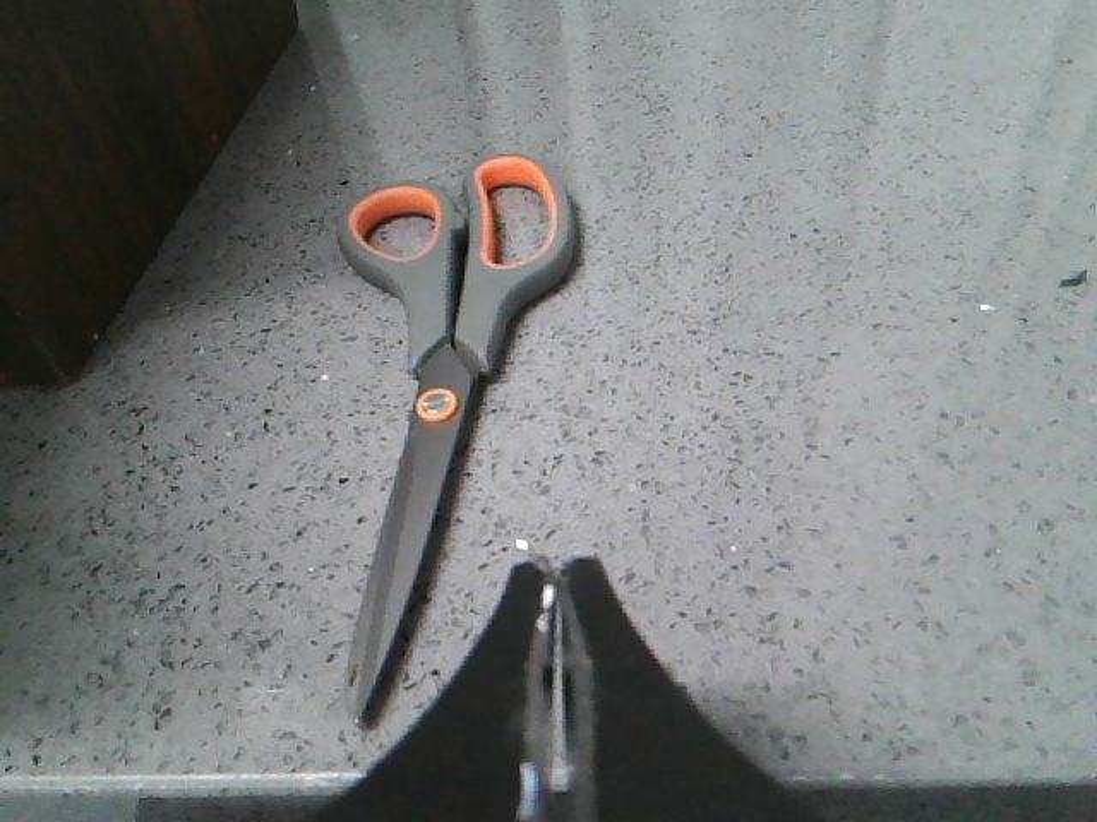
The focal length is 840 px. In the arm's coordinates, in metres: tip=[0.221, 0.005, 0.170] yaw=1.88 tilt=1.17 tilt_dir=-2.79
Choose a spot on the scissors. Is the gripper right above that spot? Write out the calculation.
Scissors: at (463, 298)
Where the gripper would land: (600, 790)
Offset right in the picture: about -0.030 m
Offset up in the picture: about 0.137 m
Picture right, in the arm's axes = (cos(yaw), sin(yaw)) = (cos(1.88), sin(1.88)) = (-0.304, 0.953)
Picture up, in the arm's axes = (-sin(yaw), cos(yaw)) = (-0.953, -0.304)
Move = offset right * picture right + offset up * picture up = -0.030 * (-0.304, 0.953) + 0.137 * (-0.953, -0.304) = (-0.121, -0.070) m
Goal = tip + move = (0.221, 0.005) + (-0.121, -0.070) = (0.100, -0.065) m
Distance to move = sqrt((-0.121)^2 + (-0.070)^2) = 0.140 m
Lined up (within 0.02 m)? 0.140 >= 0.02, so no
